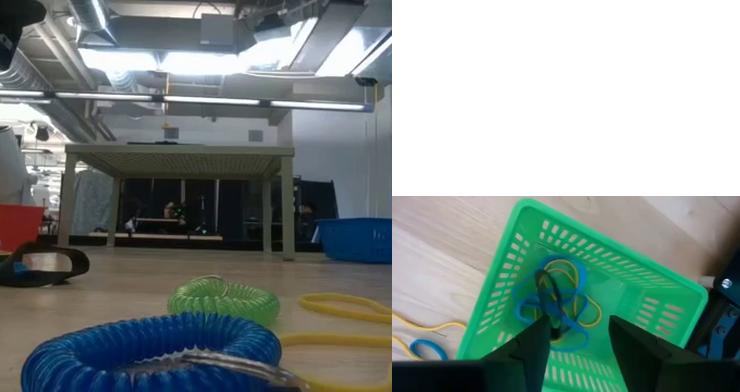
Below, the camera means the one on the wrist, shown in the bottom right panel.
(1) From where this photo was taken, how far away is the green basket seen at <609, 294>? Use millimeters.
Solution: around 176 millimeters
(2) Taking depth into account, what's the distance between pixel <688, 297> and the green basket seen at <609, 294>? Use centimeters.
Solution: around 6.5 centimeters
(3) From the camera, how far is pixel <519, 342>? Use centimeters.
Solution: around 7.0 centimeters
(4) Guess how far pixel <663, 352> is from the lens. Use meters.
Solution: around 0.063 meters
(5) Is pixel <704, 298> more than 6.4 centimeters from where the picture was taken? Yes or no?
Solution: yes
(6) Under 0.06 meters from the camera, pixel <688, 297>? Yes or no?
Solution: no
